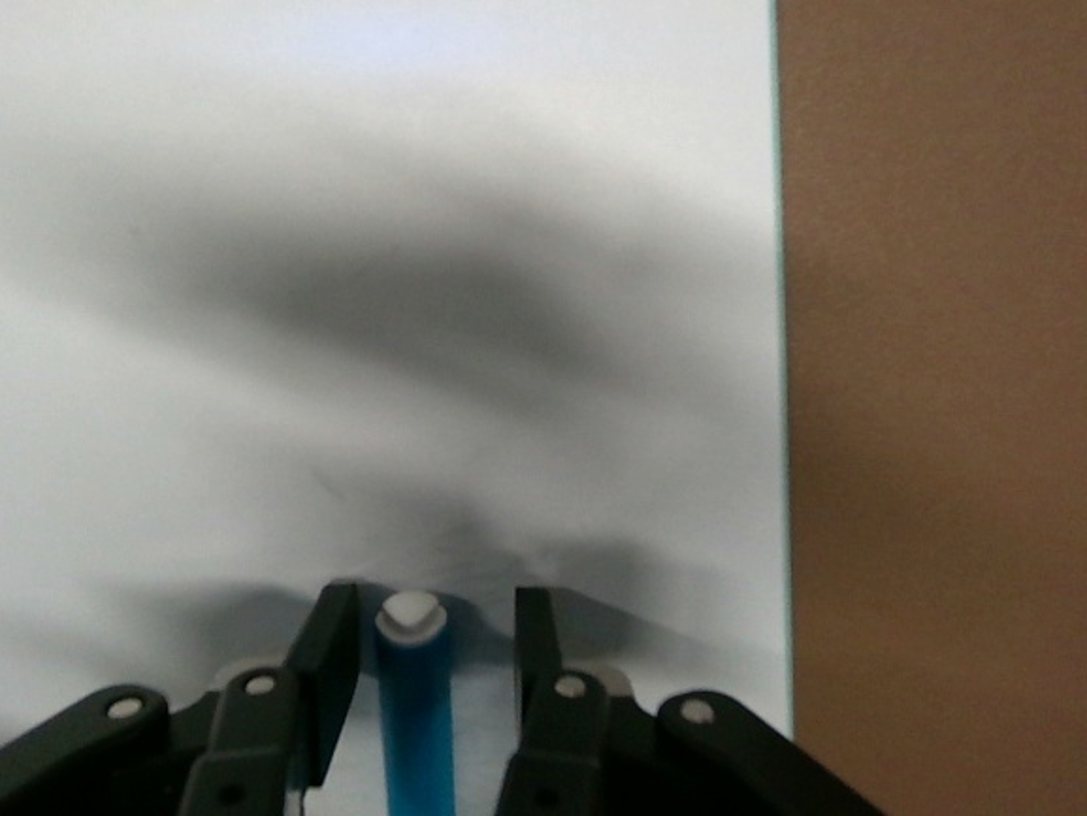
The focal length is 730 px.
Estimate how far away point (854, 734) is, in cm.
17.3
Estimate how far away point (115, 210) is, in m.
0.140
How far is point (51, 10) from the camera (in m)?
0.132
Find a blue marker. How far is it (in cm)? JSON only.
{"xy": [411, 622], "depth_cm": 14.9}
